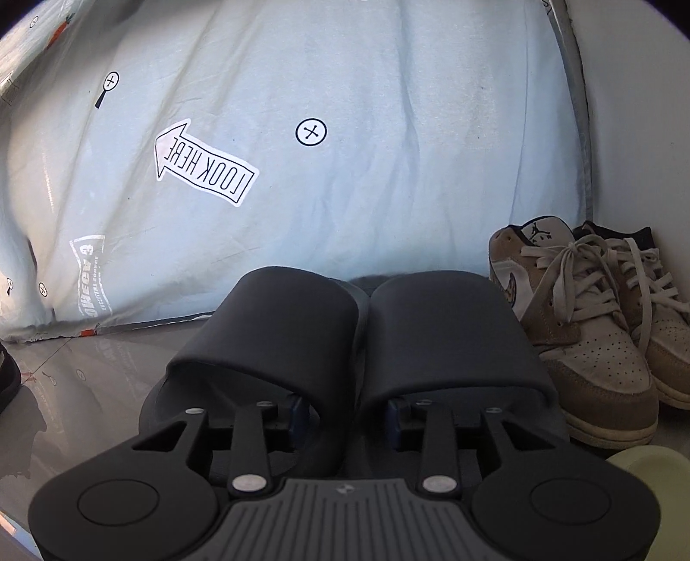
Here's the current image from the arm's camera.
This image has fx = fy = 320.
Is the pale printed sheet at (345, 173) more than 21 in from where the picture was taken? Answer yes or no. no
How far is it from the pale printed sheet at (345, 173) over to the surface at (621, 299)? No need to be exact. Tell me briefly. They're about 11 in apart.
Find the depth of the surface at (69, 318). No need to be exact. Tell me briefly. 17 in from the camera.
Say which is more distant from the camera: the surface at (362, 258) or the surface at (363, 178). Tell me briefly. The surface at (362, 258), it's more distant.
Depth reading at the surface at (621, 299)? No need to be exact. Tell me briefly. I'd estimate 7 in.
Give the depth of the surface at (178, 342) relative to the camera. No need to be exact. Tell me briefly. It's roughly 14 in from the lens.
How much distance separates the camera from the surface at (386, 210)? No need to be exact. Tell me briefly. The camera is 13 in from the surface at (386, 210).
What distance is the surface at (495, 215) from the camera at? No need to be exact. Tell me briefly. I'd estimate 13 in.
